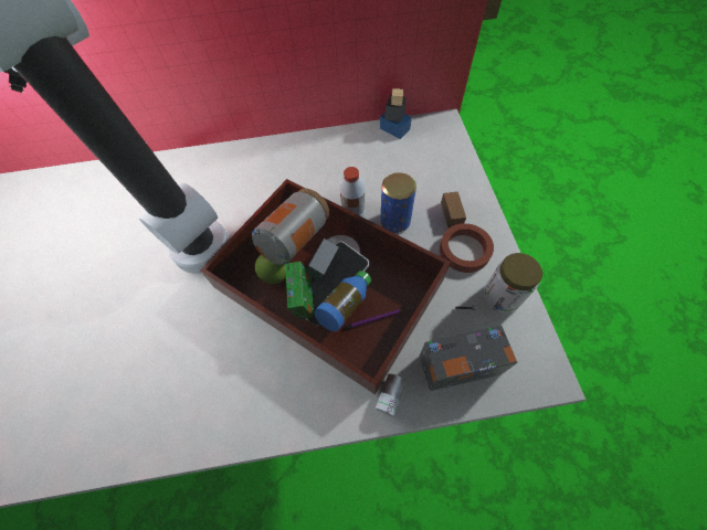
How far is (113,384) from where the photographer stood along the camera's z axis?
26.36 inches

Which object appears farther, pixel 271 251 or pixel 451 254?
pixel 451 254

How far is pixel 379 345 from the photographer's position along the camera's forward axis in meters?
0.684

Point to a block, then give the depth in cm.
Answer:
(394, 110), 88.9 cm

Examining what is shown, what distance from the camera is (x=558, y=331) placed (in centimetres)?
149.1

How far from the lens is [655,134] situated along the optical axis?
6.522 feet

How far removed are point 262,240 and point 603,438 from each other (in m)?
1.377

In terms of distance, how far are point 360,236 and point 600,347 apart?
3.994 feet

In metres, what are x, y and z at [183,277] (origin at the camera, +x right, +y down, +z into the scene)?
(-0.349, 0.026, 0.770)

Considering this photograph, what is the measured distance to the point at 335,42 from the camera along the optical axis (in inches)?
30.88

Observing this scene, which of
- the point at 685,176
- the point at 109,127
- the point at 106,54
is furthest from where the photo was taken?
the point at 685,176

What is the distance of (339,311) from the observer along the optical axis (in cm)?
61.7

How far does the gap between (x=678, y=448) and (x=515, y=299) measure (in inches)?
46.74

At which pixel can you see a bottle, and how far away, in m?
[352,191], 0.744 m

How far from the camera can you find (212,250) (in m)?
0.759

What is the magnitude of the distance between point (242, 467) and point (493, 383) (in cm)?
103.3

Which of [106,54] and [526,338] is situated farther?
[106,54]

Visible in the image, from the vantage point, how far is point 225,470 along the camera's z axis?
1.297 m

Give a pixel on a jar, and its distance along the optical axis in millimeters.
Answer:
(291,226), 654 millimeters

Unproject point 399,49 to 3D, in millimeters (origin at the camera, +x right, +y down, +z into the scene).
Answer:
(100, -472, 819)
